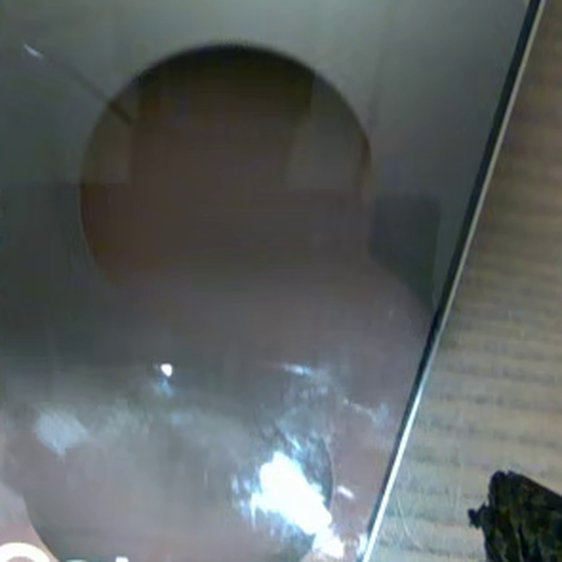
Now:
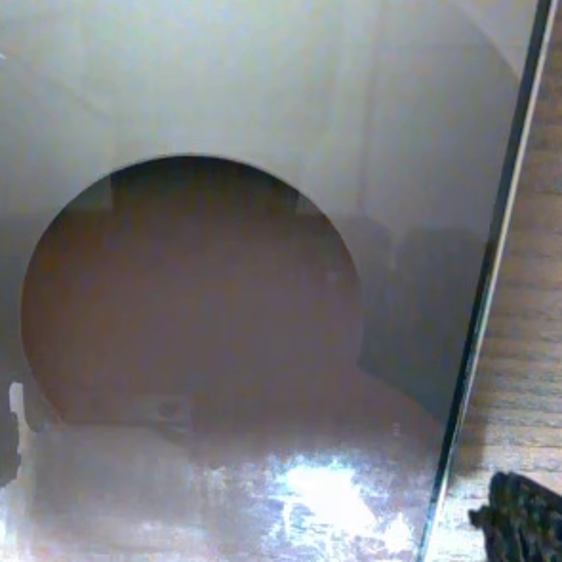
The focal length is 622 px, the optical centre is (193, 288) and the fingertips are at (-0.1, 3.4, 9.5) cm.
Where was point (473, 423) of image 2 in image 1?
[454, 327]
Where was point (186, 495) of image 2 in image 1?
[205, 360]
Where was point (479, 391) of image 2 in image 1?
[463, 298]
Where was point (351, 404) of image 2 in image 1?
[352, 288]
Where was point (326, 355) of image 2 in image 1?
[339, 236]
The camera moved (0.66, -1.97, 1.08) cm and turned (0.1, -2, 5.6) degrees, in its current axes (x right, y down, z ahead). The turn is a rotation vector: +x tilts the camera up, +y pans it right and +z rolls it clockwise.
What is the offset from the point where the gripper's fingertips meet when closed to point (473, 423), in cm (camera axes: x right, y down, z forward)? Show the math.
Match in image 1: (454, 327)
Lens distortion: small
Without the rotation = (454, 327) rotated by (-0.1, 2, -5.6) degrees = (483, 302)
Disparity in y = 302 − 423 = -121 px
Pixels from centre = 302 − 288 = 14 px
Depth = (focal length × move down − pixels from centre × move ahead) ÷ disparity = (622 × (-1.97) − 14 × 1.08) ÷ (-121) = (-1225.34 − 15.12) ÷ (-121) = -1240.46 ÷ (-121) = 10.3 cm
Right of the camera = (x − centre x) × depth ÷ focal length = (473 − 193) × 10.3 ÷ 622 = 4.6 cm
Down from the camera = (y − centre y) × depth ÷ focal length = (423 − 288) × 10.3 ÷ 622 = 2.2 cm
Offset = (right, down, depth) − fingertips = (4.6, 2.2, 10.3) − (-0.1, 3.4, 9.5) = (4.7, -1.2, 0.8) cm
Between the fingers? maybe
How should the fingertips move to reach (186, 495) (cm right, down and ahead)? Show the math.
Match in image 1: (205, 360)
Lens distortion: small
Without the rotation = (205, 360) rotated by (-0.1, 2, -5.6) degrees = (234, 359)
Disparity in y = 359 − 495 = -136 px
Pixels from centre = 359 − 288 = 71 px
Depth = (focal length × move down − pixels from centre × move ahead) ÷ disparity = (622 × (-1.97) − 71 × 1.08) ÷ (-136) = (-1225.34 − 76.68) ÷ (-136) = -1302.02 ÷ (-136) = 9.6 cm
Right of the camera = (x − centre x) × depth ÷ focal length = (186 − 193) × 9.6 ÷ 622 = -0.1 cm
Down from the camera = (y − centre y) × depth ÷ focal length = (495 − 288) × 9.6 ÷ 622 = 3.2 cm
Offset = (right, down, depth) − fingertips = (-0.1, 3.2, 9.6) − (-0.1, 3.4, 9.5) = (0.0, -0.2, 0.1) cm
Between the fingers? yes
